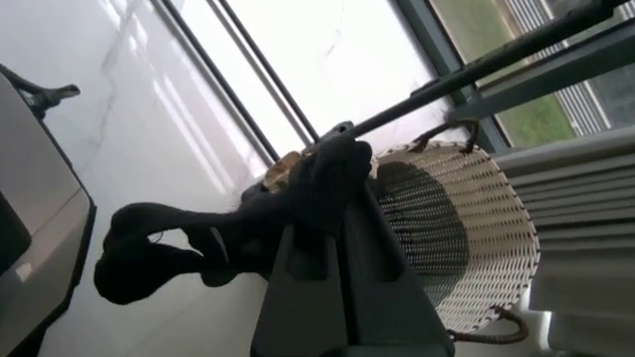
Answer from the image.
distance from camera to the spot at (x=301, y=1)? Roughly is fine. Depth: 45 in.
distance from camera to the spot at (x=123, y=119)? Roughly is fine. Depth: 32 in.
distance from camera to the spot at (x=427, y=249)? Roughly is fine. Depth: 38 in.
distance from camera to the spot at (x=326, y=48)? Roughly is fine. Depth: 46 in.
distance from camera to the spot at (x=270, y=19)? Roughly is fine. Depth: 42 in.
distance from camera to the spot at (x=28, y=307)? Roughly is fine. Depth: 19 in.
